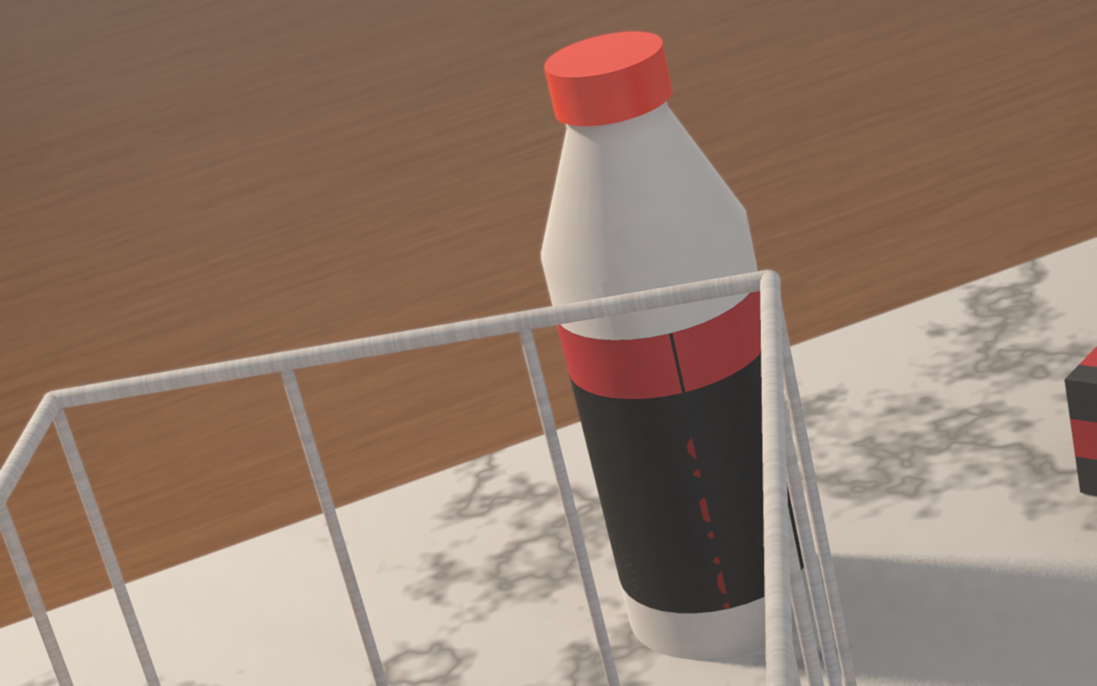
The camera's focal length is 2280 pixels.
- How far into the scene is the surface at (779, 164), counting from the camera, in m? Just the number.
= 2.7
- Would you say the surface at (722, 420) or the surface at (758, 224) is farther from the camera?
= surface at (758, 224)
- If you stretched a string from the bottle near (663, 363) straight to the surface at (758, 224), how long would it be, in m? Just the number.
= 2.0
- Please tell me the depth of the bottle near (663, 363) as seen from the camera. (in m) Just the number.
= 0.6
- How far away from the viewer does the surface at (526, 279) sit, in m? Just the number.
= 2.5
- What's the camera's distance to the surface at (737, 358), in m? Just the number.
= 0.6
- When you look at this picture and think about how far things are from the camera, which would you say is nearer, the surface at (639, 411) or the surface at (334, 204)?
= surface at (639, 411)
- How far is the surface at (334, 204) located from the surface at (526, 279), in m? Just the number.
= 0.4
